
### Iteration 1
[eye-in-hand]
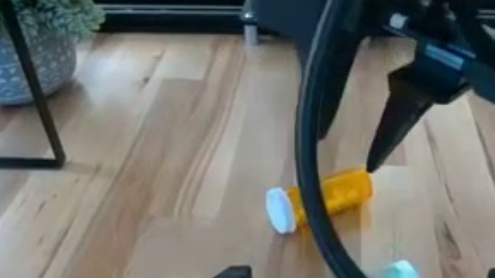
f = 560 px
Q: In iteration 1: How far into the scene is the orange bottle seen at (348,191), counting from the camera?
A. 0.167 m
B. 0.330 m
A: B.
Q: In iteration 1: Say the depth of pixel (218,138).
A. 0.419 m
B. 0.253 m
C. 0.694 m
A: A.

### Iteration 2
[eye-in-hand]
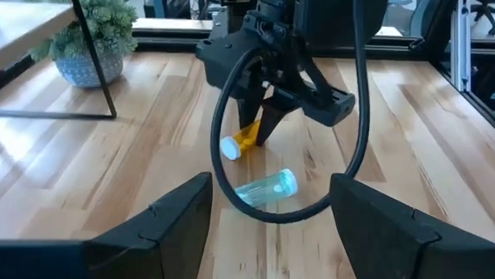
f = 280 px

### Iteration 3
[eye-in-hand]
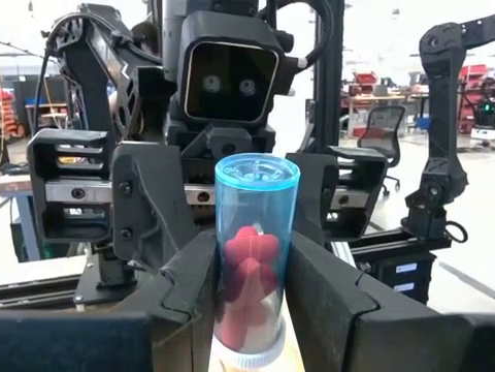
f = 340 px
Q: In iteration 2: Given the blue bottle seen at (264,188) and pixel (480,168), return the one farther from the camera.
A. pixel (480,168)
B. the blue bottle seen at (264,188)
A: A.
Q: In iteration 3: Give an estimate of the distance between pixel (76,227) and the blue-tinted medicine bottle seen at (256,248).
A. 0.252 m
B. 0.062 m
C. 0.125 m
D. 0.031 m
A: C.
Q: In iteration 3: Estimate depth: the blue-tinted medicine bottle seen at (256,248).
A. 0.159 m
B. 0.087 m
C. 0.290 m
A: B.
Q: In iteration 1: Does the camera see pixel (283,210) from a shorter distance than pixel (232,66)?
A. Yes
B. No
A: A.
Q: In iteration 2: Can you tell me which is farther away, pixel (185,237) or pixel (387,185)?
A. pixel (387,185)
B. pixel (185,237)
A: A.
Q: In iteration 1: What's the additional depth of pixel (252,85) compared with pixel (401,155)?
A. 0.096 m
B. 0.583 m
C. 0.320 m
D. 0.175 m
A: A.
